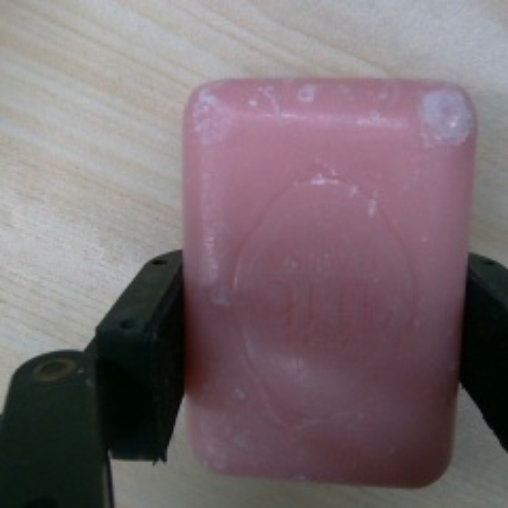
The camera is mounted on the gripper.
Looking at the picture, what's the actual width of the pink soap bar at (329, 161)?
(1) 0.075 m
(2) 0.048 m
2
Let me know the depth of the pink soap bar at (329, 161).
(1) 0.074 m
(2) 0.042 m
1
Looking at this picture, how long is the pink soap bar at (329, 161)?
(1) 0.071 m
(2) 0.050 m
1
